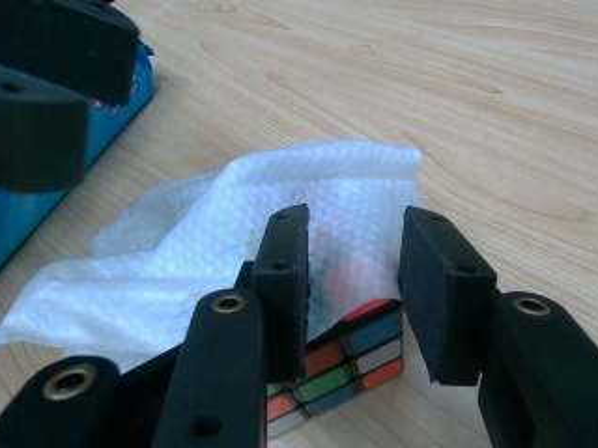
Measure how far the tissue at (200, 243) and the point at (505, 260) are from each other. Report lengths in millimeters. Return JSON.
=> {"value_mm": 126}
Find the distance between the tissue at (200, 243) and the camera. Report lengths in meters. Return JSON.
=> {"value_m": 0.101}
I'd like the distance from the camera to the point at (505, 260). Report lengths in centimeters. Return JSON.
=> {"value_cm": 16.4}
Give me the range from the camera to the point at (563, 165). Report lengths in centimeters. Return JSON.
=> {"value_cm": 18.7}
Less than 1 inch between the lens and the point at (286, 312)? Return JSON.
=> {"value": false}
